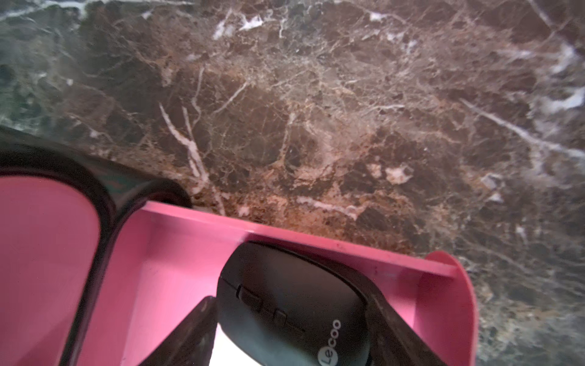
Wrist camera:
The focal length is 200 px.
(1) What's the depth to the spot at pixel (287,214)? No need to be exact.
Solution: 15 cm or so.
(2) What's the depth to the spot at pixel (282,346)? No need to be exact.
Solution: 10 cm or so.
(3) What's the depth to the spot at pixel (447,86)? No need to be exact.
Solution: 14 cm or so.
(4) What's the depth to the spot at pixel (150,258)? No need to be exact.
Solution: 15 cm or so.
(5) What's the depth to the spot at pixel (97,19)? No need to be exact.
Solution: 20 cm or so.
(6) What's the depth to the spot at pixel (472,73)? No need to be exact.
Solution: 13 cm or so.
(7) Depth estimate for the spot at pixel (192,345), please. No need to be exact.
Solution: It's 7 cm away.
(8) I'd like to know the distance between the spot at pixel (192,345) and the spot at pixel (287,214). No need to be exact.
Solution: My estimate is 9 cm.
